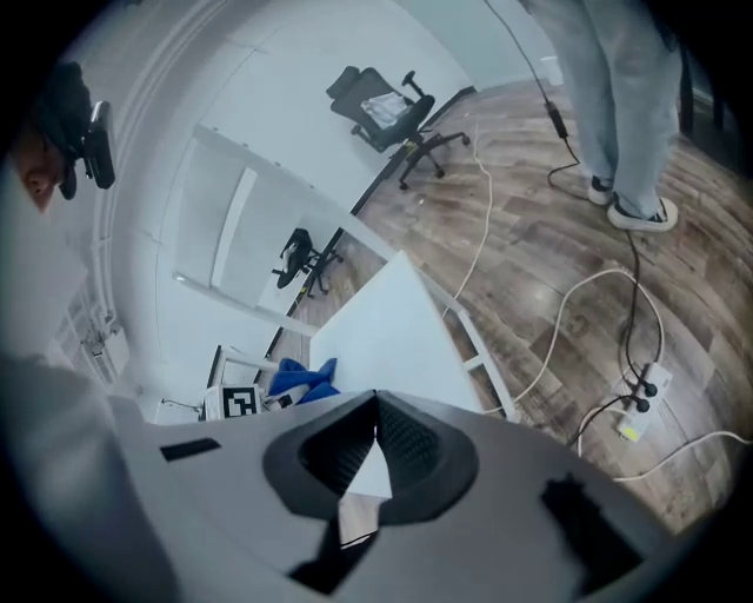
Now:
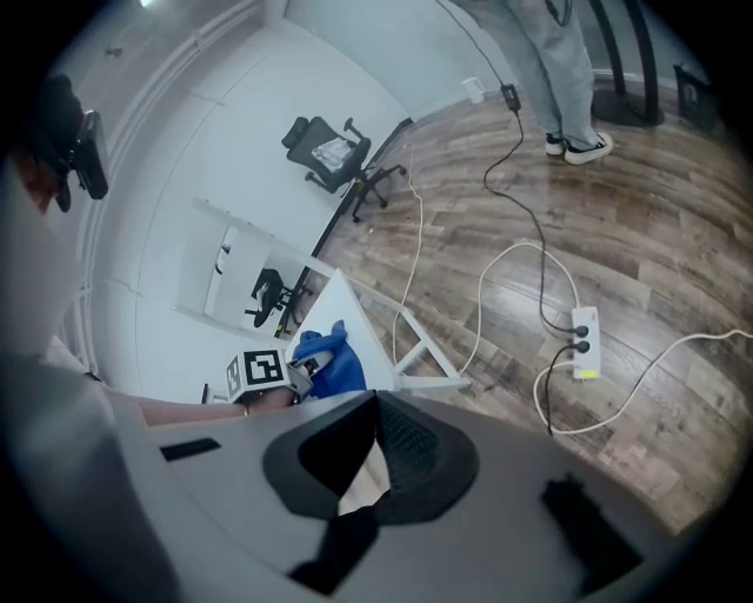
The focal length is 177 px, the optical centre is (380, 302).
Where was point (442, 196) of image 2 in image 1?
[519, 179]
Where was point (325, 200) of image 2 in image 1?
[370, 159]
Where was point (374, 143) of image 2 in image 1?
[436, 103]
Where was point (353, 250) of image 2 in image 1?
[396, 220]
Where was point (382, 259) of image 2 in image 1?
[434, 238]
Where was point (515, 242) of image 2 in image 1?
[606, 263]
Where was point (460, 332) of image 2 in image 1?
[524, 354]
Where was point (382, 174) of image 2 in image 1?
[440, 141]
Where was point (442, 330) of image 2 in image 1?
[503, 345]
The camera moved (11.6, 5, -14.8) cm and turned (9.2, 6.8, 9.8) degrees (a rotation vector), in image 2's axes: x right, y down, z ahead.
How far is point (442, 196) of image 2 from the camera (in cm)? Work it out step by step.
Same point in image 1: (519, 179)
Lens distortion: too large to triangulate
Depth by eye ≈ 94.1 cm
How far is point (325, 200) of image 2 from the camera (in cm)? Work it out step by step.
Same point in image 1: (370, 159)
Lens distortion: too large to triangulate
Depth by eye ≈ 210.6 cm
